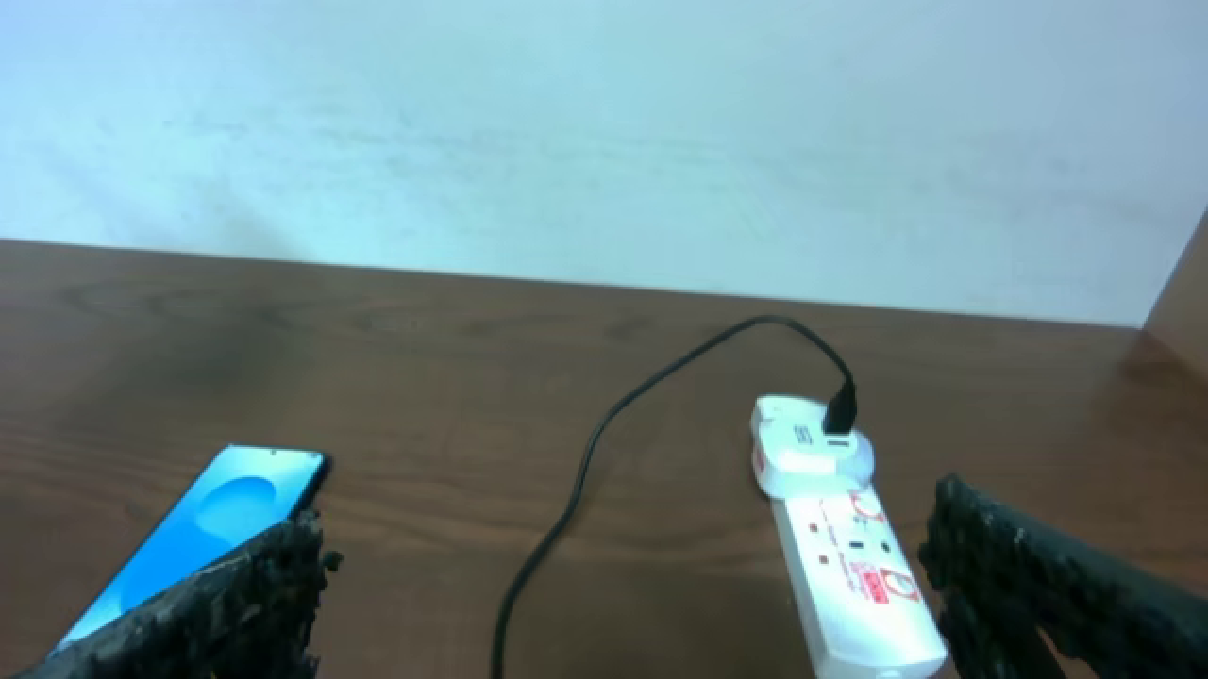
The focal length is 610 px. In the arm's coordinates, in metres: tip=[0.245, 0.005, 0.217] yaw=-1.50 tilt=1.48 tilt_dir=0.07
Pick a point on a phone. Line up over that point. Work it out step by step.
Phone: pixel (257, 481)
Spot straight below the gripper: below the image
Offset right in the image: about -0.201 m
Offset up in the image: about 0.220 m
Image right, in the arm's axes = (cos(yaw), sin(yaw)) = (cos(-1.50), sin(-1.50)) = (0.071, -0.997)
Image up, in the arm's axes = (-sin(yaw), cos(yaw)) = (0.997, 0.071)
Move = offset right * image right + offset up * image up = -0.201 * (0.071, -0.997) + 0.220 * (0.997, 0.071) = (0.205, 0.216) m
New position = tip + move = (0.245, 0.005) + (0.205, 0.216) = (0.450, 0.221) m
Length of the move = sqrt(0.205^2 + 0.216^2) = 0.298 m
Lined up before the move (within 0.02 m)? 0.298 >= 0.02, so no
